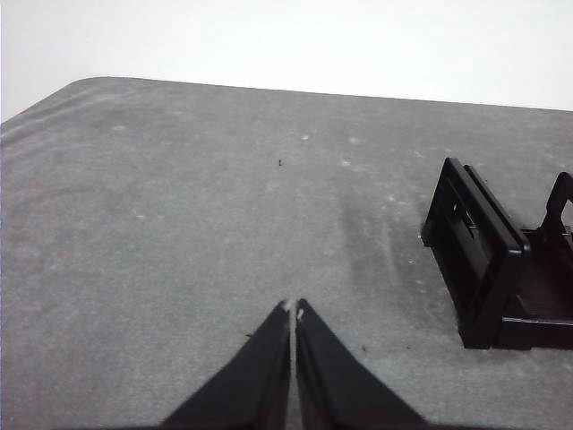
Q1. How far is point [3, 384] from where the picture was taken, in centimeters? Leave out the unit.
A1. 22.0

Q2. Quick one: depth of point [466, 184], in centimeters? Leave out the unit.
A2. 28.2

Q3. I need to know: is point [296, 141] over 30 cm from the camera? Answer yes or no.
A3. yes

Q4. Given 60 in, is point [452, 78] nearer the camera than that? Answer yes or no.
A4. yes

